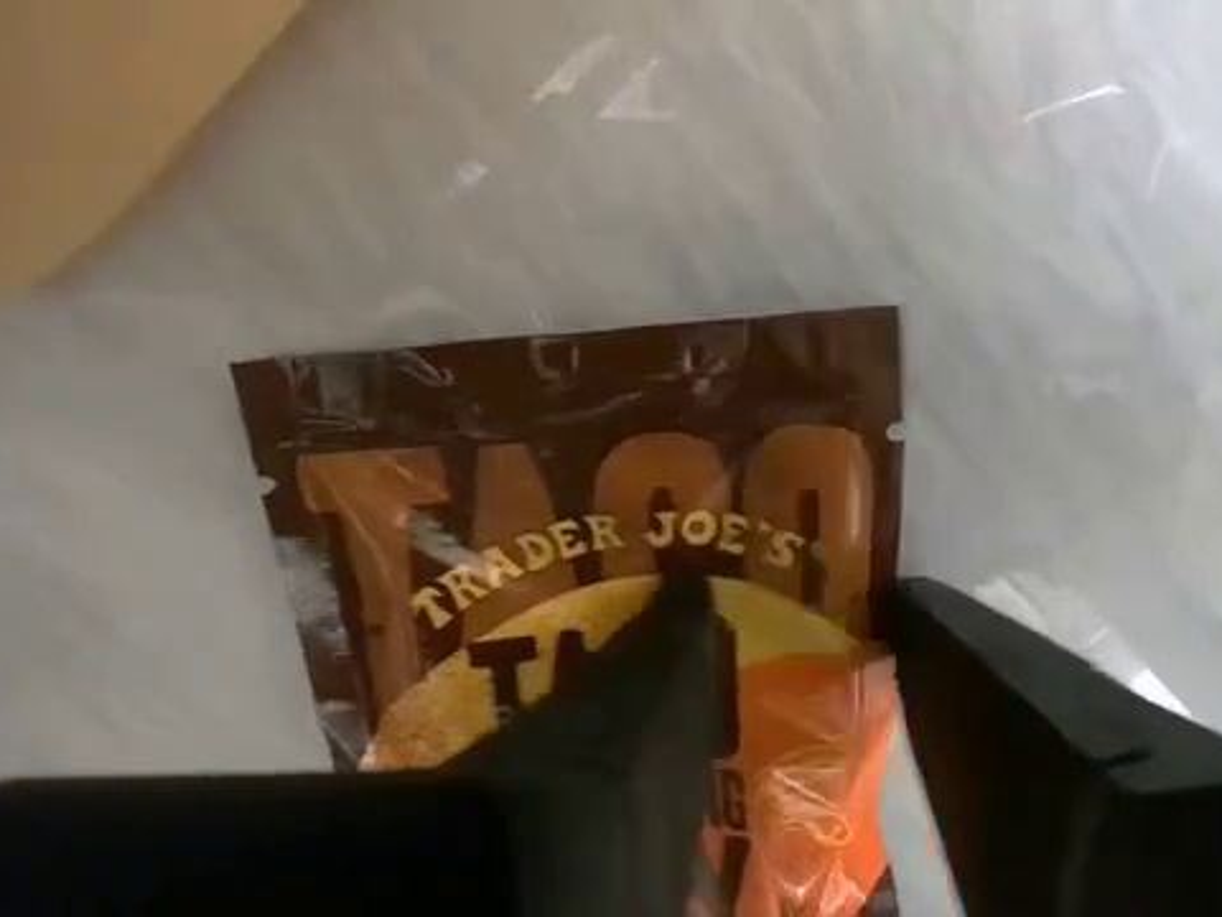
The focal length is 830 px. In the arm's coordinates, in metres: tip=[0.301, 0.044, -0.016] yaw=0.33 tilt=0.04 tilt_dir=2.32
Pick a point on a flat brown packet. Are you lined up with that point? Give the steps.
Flat brown packet: at (586, 551)
Where the gripper would land: (817, 602)
Gap right in the picture ≈ -0.027 m
Gap up in the picture ≈ 0.013 m
Picture right, in the arm's axes = (cos(yaw), sin(yaw)) = (cos(0.33), sin(0.33)) = (0.946, 0.324)
Picture up, in the arm's axes = (-sin(yaw), cos(yaw)) = (-0.324, 0.946)
Move = gap right × picture right + gap up × picture up = -0.027 × (0.946, 0.324) + 0.013 × (-0.324, 0.946) = (-0.030, 0.004) m
New position = tip + move = (0.301, 0.044) + (-0.030, 0.004) = (0.271, 0.048) m
Length of the move = √((-0.030)² + 0.004²) = 0.030 m
Lined up (within 0.02 m)? 0.030 ≥ 0.02, so no
